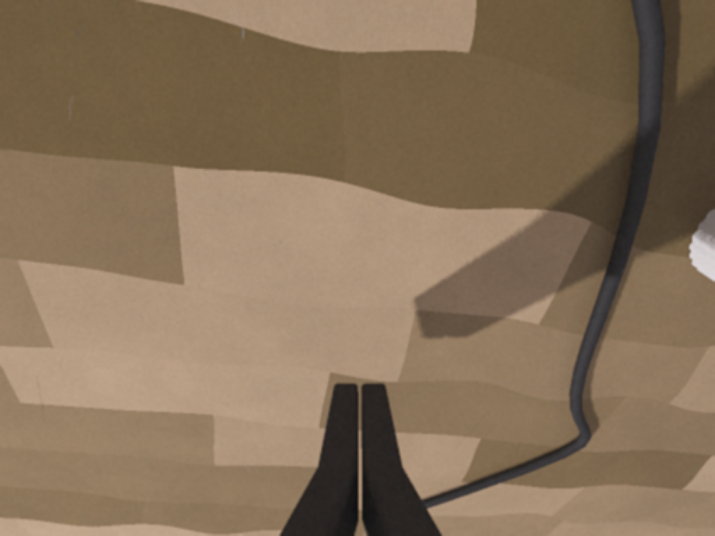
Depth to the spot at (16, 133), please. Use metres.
0.09 metres.

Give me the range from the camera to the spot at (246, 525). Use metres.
0.20 metres.

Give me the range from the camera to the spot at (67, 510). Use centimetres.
19 centimetres.

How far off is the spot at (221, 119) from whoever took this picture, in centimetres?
9 centimetres.

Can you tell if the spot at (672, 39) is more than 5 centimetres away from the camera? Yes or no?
Yes.

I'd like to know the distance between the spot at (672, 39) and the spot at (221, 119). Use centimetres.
10 centimetres.

